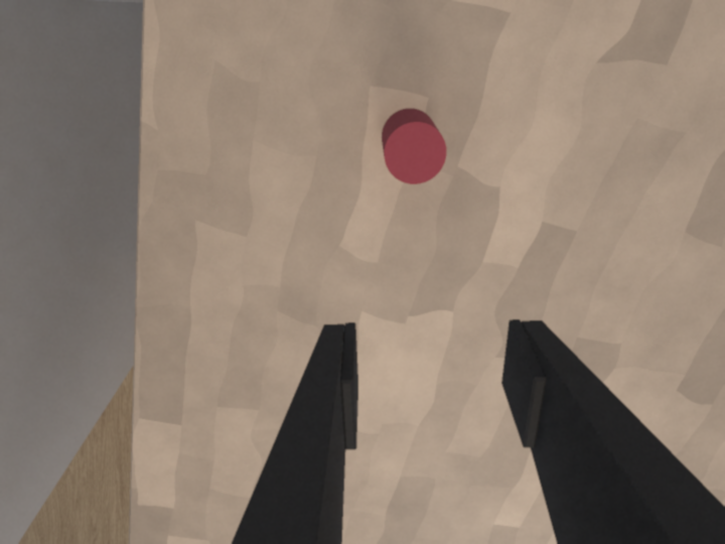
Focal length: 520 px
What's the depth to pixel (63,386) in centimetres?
108.5 centimeters.

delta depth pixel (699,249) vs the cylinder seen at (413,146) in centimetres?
9.0 centimeters more distance.

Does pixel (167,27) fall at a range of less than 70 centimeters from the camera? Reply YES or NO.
YES

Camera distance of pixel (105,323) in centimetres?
Somewhere near 124.6 centimeters.

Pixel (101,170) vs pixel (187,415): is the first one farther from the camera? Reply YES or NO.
YES

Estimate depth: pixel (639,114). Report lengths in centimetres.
Roughly 37.5 centimeters from the viewpoint.

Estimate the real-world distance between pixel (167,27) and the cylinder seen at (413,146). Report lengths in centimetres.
About 18.5 centimeters apart.

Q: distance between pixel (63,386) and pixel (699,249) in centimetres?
Looks like 114.5 centimeters.

